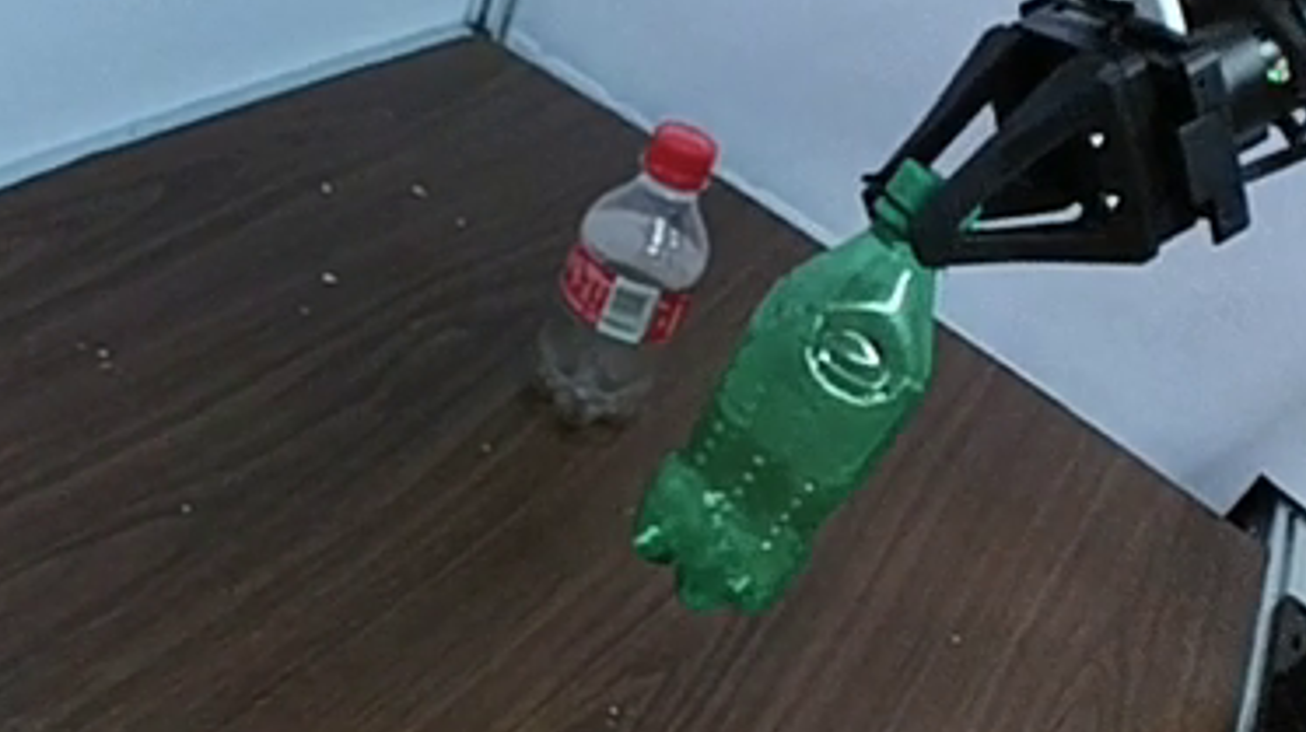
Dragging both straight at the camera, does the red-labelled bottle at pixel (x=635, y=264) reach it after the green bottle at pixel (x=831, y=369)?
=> yes
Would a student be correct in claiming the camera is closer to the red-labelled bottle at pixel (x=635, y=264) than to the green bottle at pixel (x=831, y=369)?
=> no
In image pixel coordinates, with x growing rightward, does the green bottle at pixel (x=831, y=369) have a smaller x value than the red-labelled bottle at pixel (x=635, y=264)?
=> no
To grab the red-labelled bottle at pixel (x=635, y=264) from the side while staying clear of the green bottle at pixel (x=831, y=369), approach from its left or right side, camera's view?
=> left
